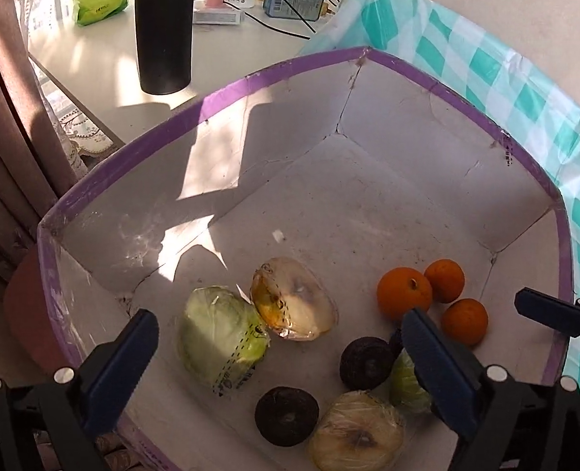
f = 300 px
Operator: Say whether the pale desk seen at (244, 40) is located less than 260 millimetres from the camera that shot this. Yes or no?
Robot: no
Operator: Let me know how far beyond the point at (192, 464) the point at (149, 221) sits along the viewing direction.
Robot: 86 millimetres
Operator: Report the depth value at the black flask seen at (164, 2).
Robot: 212 millimetres
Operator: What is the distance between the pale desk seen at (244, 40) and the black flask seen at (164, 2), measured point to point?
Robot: 237 millimetres
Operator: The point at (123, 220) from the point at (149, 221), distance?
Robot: 25 millimetres
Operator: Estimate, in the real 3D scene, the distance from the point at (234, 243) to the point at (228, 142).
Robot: 83 millimetres
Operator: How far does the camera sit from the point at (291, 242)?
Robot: 254 millimetres
